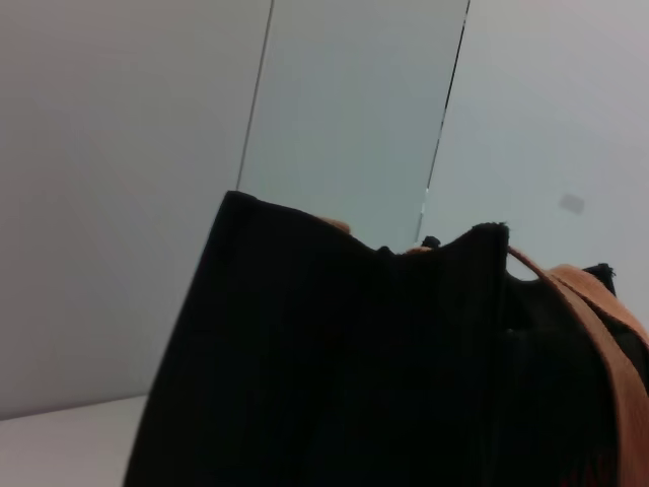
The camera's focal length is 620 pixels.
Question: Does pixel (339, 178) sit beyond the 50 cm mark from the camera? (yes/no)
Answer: Yes.

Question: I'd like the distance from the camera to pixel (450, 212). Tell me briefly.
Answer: The estimated depth of pixel (450, 212) from the camera is 92.1 cm.

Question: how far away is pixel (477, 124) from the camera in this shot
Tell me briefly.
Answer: Pixel (477, 124) is at a depth of 90.8 cm.

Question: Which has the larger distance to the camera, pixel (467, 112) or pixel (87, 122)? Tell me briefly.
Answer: Of the pair pixel (467, 112) and pixel (87, 122), the one farther out is pixel (467, 112).

